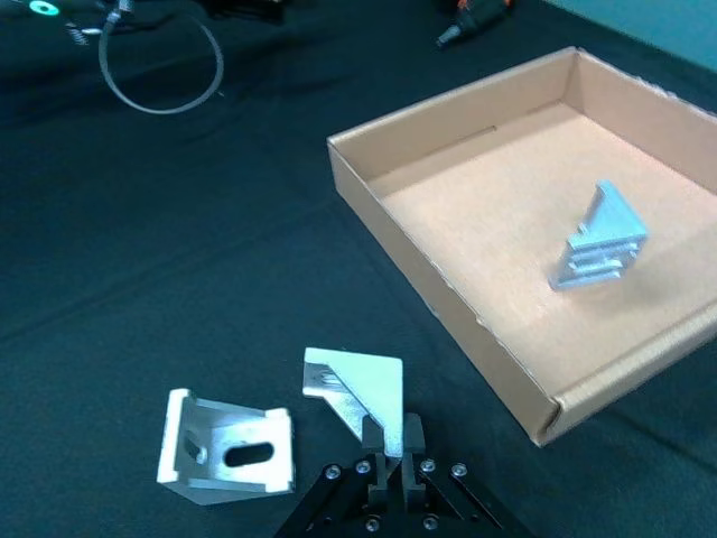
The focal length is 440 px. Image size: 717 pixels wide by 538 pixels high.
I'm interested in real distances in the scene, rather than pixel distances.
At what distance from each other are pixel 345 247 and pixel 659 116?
0.220 metres

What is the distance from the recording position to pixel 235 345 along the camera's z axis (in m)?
0.230

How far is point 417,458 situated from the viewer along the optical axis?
142 mm

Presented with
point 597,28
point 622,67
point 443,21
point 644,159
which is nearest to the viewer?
point 644,159

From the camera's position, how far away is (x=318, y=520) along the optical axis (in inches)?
4.52

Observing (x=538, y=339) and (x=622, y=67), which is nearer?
(x=538, y=339)

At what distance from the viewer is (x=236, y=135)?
355 mm

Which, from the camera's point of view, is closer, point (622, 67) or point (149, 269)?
point (149, 269)

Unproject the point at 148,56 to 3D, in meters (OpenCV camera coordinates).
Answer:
(-0.219, -0.223, 0.457)

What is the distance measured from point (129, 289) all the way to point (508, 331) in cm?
21.6

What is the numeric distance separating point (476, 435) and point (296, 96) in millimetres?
314

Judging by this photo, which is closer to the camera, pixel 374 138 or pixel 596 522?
pixel 596 522

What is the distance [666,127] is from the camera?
0.923 ft

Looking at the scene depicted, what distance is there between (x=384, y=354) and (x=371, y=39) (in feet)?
1.161

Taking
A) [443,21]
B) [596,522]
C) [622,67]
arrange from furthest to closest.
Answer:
[443,21]
[622,67]
[596,522]

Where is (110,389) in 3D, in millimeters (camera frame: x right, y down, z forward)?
(-125, 60, 221)

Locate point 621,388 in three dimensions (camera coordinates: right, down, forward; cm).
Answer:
(10.7, 4.8, 17.8)

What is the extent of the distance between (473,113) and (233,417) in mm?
252

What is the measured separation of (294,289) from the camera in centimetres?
25.0

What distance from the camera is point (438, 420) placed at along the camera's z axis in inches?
7.70

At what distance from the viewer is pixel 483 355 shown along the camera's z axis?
19.5cm

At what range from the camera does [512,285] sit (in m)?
0.240

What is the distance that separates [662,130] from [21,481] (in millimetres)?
405
